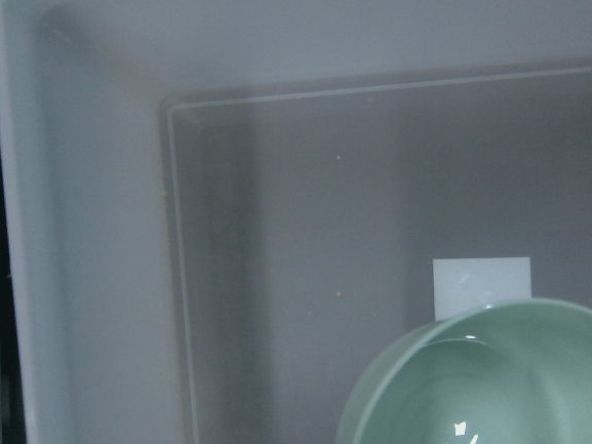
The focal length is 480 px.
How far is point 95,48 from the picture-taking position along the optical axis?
0.17m

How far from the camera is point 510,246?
218 millimetres

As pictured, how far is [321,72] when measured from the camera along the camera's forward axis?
220 millimetres

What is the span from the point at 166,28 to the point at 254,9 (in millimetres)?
34

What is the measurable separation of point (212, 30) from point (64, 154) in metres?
0.07

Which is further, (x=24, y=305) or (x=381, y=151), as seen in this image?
(x=381, y=151)

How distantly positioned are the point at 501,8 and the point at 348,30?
5.7 cm

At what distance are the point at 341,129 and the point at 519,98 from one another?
83mm

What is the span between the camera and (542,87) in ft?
0.71

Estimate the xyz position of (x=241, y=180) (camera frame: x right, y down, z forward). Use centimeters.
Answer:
(-2.6, -1.9, 22.7)

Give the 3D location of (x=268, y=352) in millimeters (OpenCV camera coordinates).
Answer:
(-13, 62, 226)

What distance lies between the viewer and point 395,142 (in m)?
0.22

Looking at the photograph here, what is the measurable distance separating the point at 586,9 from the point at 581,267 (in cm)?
11.0

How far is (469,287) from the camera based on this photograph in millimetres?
219

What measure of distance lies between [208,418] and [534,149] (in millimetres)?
198

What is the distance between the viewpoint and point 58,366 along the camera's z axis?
0.505 ft

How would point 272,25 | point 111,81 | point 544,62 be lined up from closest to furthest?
point 272,25 → point 111,81 → point 544,62

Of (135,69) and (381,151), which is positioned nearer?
(135,69)

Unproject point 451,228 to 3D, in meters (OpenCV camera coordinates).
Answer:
(0.072, 0.003, 0.220)

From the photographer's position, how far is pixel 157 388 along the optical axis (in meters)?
0.22

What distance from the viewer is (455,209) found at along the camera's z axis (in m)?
0.22

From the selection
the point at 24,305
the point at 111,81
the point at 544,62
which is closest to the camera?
the point at 24,305

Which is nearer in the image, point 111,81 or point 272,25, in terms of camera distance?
point 272,25
